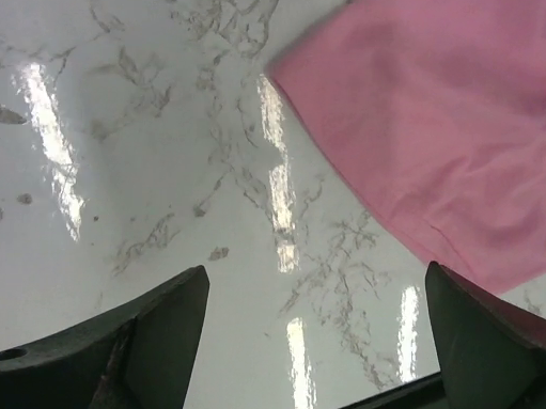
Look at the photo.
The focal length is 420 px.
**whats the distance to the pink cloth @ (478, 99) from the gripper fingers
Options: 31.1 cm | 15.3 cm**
15.3 cm

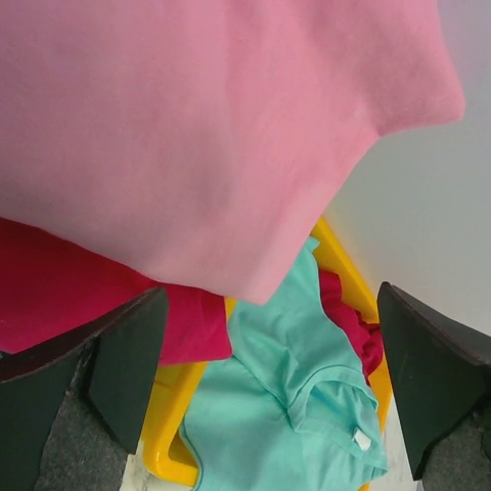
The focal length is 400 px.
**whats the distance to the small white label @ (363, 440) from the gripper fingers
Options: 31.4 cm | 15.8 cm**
31.4 cm

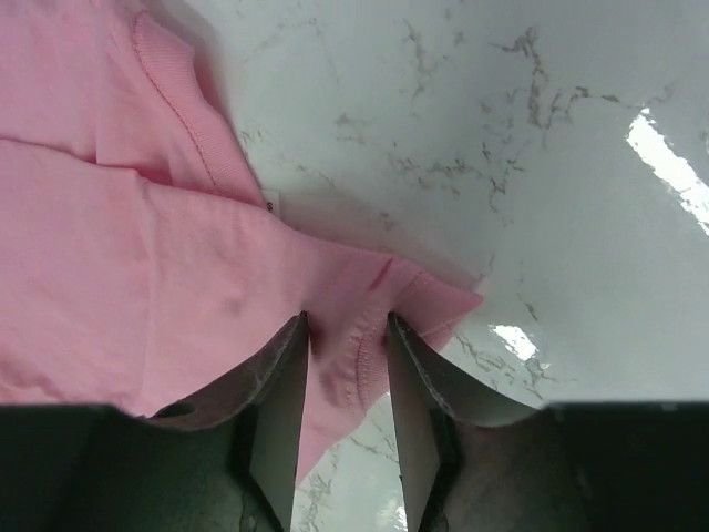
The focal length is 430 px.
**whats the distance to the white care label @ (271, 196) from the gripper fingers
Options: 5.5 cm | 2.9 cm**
5.5 cm

